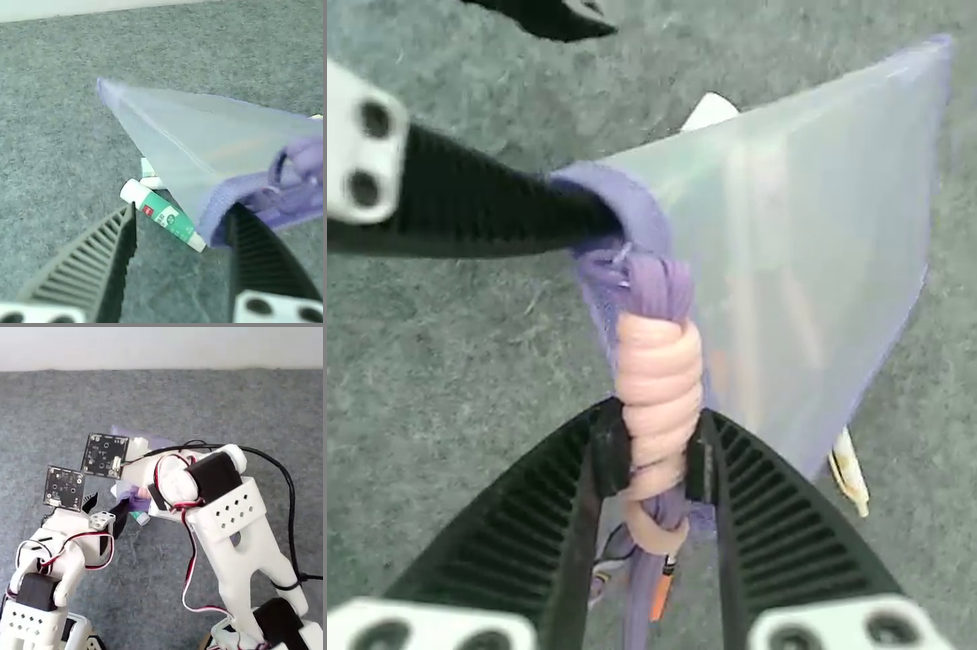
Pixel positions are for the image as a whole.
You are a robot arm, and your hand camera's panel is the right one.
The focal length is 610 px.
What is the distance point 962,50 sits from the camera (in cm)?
30.0

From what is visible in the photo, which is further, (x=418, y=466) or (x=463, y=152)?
(x=418, y=466)

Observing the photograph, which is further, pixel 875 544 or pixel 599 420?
pixel 875 544

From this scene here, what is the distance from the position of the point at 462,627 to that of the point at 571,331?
0.210m

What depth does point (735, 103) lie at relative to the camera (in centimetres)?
28.0

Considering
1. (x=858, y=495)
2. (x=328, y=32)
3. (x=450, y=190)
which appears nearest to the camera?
(x=450, y=190)

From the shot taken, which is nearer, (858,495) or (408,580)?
(408,580)

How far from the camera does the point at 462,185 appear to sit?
4.96 inches

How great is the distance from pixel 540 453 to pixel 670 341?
0.033m

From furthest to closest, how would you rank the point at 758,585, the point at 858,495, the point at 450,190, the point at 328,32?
the point at 858,495 → the point at 328,32 → the point at 450,190 → the point at 758,585

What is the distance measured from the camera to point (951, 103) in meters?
0.304

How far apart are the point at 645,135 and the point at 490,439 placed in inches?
6.00

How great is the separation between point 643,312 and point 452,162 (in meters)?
0.048

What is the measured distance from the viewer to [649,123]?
0.899 ft

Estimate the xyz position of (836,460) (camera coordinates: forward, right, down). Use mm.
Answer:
(316, 97, 72)

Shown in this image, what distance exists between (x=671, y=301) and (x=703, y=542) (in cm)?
22.0

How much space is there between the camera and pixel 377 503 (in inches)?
10.79

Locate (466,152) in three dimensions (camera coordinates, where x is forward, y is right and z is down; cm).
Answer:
(12.7, -3.7, -3.5)

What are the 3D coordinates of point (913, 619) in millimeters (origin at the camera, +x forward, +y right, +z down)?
(73, 32, 36)

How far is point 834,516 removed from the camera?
9.5 centimetres

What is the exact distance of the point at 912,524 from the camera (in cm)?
33.7

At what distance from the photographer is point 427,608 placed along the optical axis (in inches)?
3.03

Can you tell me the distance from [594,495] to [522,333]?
0.172m
